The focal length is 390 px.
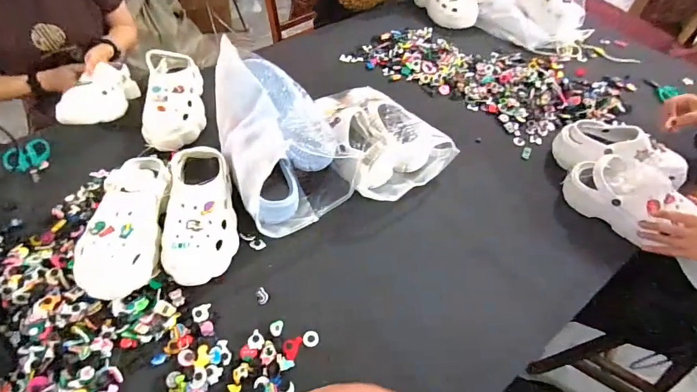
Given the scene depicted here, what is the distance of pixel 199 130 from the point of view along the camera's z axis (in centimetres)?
86.2

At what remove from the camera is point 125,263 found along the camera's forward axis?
594mm

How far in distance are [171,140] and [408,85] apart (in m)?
0.604

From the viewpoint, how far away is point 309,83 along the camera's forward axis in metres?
1.065

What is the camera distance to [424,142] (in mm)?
810

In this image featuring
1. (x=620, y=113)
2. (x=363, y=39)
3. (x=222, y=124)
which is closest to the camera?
(x=222, y=124)

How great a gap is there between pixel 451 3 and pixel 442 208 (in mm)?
680

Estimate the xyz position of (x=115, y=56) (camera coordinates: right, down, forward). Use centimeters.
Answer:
(-57.0, -34.3, 95.0)

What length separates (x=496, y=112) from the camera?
0.981m

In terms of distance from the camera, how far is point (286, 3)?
1630mm

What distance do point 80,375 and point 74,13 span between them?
0.848 metres

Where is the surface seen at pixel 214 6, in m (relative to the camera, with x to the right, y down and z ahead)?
(-0.749, -1.062, 2.184)

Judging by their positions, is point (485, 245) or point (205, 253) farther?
point (485, 245)

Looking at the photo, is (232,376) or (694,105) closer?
(232,376)

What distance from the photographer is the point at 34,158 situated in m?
0.806

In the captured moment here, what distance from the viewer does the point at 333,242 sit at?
794mm

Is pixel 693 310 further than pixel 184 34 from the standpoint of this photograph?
No

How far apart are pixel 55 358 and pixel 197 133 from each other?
0.483 metres

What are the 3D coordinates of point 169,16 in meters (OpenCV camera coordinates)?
(-0.891, -0.894, 1.932)

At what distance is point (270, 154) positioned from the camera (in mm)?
641

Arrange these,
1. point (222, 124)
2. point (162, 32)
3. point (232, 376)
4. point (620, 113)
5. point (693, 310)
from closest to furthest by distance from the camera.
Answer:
1. point (232, 376)
2. point (222, 124)
3. point (693, 310)
4. point (620, 113)
5. point (162, 32)

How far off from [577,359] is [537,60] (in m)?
0.920

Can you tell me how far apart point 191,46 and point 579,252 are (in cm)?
201.5
